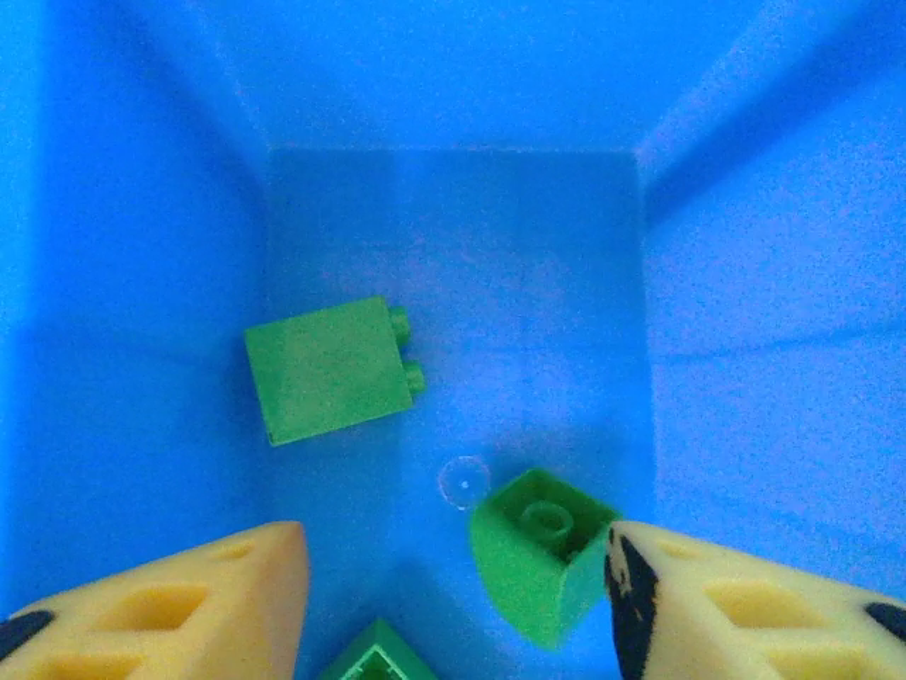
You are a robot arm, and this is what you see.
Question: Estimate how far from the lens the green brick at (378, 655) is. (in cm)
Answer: 15.2 centimetres

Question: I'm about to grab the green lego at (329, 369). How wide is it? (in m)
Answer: 0.038 metres

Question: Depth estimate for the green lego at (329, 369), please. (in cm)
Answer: 14.6 centimetres

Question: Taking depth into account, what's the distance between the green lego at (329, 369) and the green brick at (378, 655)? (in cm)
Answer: 8.0 centimetres

